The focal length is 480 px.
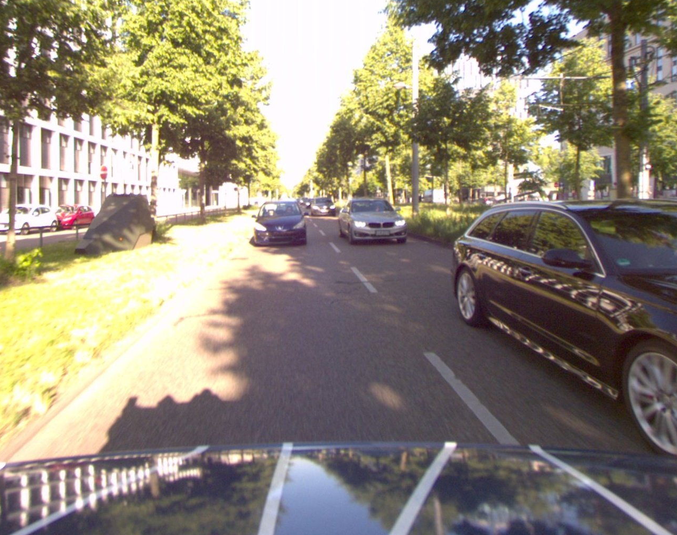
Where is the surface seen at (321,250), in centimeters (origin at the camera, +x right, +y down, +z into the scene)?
(-58, -54, 1479)

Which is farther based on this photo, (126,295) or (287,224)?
(287,224)

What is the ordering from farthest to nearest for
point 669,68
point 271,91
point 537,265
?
1. point 669,68
2. point 271,91
3. point 537,265

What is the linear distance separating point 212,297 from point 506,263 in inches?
204

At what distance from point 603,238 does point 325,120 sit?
3478 centimetres

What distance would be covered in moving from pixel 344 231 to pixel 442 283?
35.5 ft

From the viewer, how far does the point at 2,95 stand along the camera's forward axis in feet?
24.8

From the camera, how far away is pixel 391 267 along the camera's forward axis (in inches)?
441

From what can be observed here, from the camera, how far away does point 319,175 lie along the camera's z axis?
75.2m

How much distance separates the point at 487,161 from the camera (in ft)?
132

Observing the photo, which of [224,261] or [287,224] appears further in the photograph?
[287,224]

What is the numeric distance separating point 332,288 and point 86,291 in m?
4.29

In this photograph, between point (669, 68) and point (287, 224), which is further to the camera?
point (669, 68)

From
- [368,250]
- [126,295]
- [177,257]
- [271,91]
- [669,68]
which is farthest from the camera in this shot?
[669,68]

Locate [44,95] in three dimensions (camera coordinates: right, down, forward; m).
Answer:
(-5.02, -2.90, 7.42)

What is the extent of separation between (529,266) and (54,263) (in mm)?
10447

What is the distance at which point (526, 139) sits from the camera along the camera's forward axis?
37.5 metres

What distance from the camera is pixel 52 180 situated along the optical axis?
3273 cm

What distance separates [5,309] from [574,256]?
24.0 ft

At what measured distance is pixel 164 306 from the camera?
7030mm

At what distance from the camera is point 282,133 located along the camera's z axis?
152 feet

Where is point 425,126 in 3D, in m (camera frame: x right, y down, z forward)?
(3.08, -5.14, 17.39)

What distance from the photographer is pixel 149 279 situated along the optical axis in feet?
29.9
